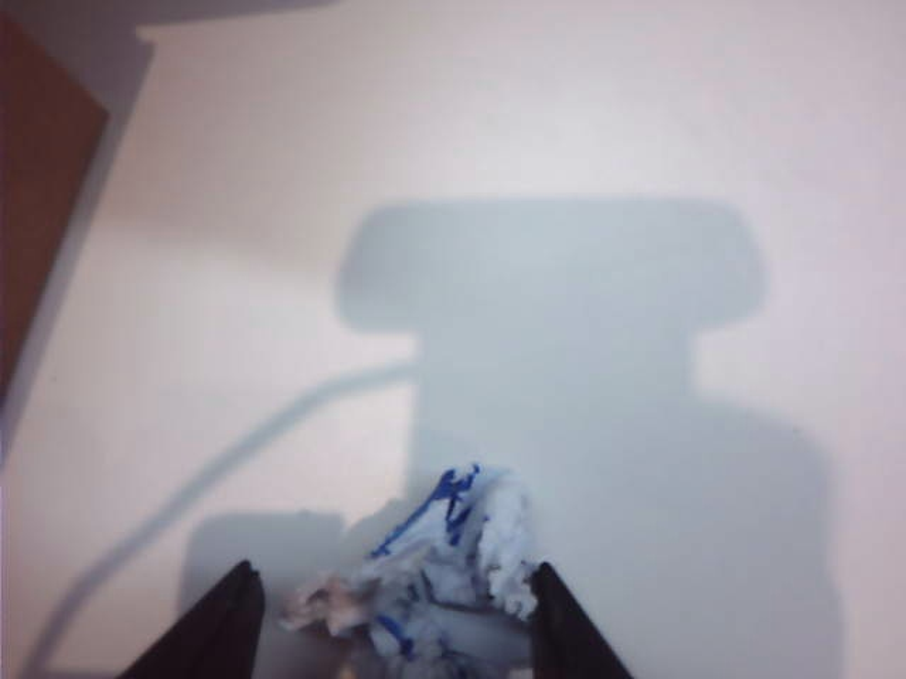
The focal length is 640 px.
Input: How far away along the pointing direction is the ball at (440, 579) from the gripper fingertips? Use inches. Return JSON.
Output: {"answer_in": 0.4}
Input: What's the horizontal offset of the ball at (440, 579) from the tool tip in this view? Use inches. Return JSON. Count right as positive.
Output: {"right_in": 0.2}
